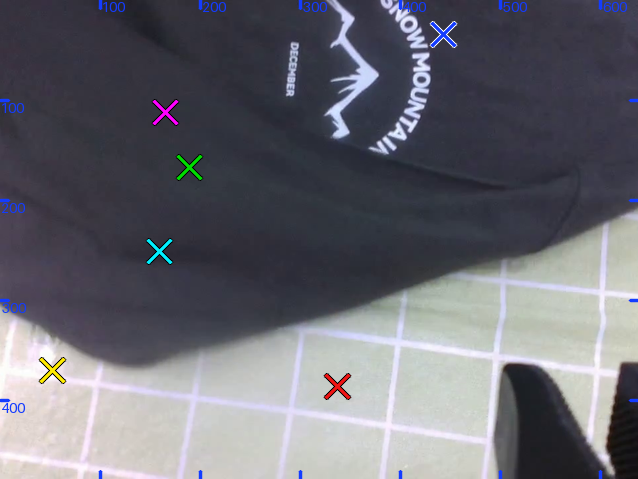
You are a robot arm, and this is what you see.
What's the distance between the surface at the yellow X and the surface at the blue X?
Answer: Approx. 10.3 inches.
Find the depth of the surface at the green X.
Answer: Approx. 12.3 inches.
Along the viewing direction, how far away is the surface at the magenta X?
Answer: Approx. 12.6 inches.
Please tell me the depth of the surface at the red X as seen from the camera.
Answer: Approx. 11.5 inches.
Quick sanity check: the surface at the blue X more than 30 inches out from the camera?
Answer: No.
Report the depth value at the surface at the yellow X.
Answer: Approx. 12.1 inches.
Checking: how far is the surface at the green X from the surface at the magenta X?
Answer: Approx. 1.3 inches.
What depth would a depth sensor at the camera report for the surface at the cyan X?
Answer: Approx. 12.1 inches.
